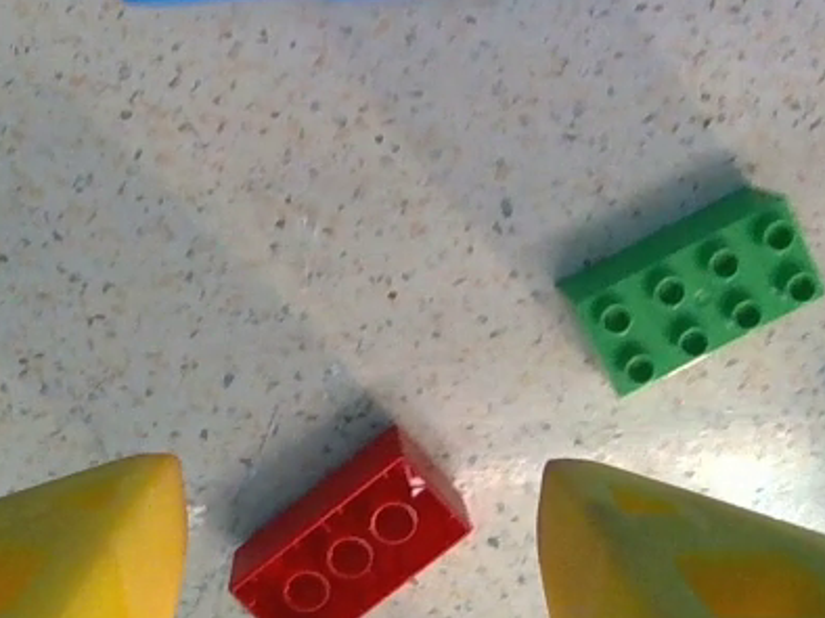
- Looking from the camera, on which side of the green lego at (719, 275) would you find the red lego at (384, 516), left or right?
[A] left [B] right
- [A] left
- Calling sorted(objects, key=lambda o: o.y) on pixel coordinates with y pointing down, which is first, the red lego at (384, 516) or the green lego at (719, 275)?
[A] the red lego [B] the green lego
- [B] the green lego
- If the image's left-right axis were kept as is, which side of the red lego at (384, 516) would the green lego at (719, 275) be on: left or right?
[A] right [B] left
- [A] right
